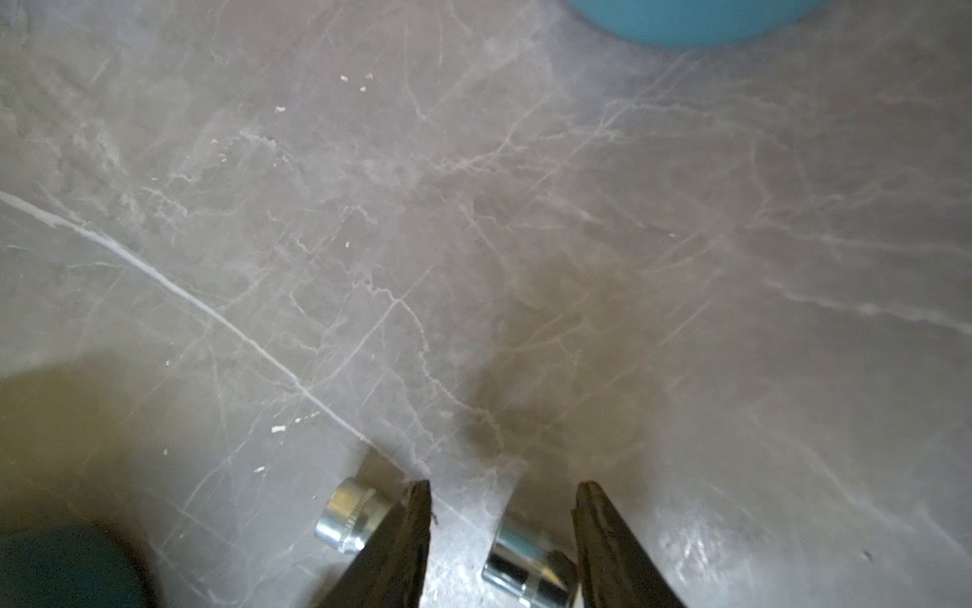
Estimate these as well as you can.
- How much approach distance remains between the fingertips and the blue vase @ <683, 24> (millimetres)? A rough figure will do. Answer in JSON.
- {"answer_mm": 49}
- left/right + up/down from the gripper axis to the blue vase @ <683, 24>
I need it in millimetres. A rough figure will do. Answer in JSON. Positive means right and down.
- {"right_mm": 49, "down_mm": -109}
